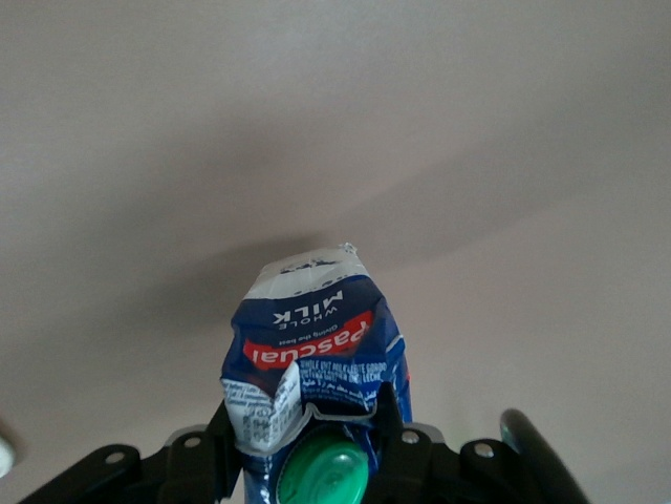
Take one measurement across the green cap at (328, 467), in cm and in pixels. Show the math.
Real span ≈ 2.7 cm
Edges: (285, 467), (367, 467)
Span in pixels = 367 - 285 = 82 px
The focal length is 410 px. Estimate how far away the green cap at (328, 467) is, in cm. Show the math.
Depth = focal length · real span / span in pixels = 410 · 2.7 / 82 = 13.5 cm
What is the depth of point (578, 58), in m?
0.356
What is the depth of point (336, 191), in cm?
38.0
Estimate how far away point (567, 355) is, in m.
0.499
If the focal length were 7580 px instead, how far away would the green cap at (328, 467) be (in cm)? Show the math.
Depth = focal length · real span / span in pixels = 7580 · 2.7 / 82 = 249.6 cm
